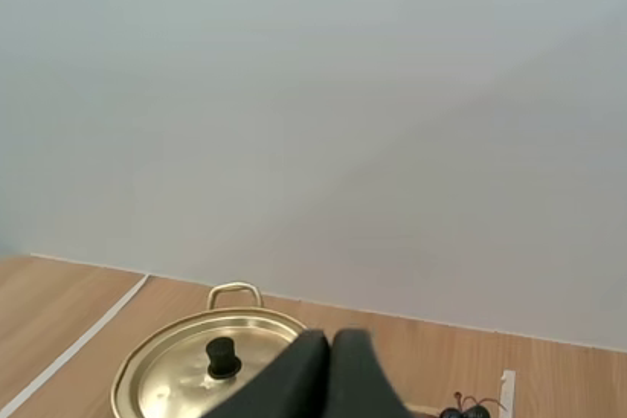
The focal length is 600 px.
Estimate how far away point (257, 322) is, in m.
0.55
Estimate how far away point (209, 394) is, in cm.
46.5
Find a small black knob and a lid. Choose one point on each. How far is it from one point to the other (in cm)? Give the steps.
Small black knob: pixel (225, 365), depth ≈ 47.6 cm
Lid: pixel (191, 365), depth ≈ 49.4 cm
Difference across the image ≈ 3.4 cm
Depth difference = 49.4 - 47.6 = 1.8 cm
Straight-line distance = √(difference across the image² + depth difference²) = √(3.4² + 1.8²) = 3.8 cm
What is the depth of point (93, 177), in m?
0.69
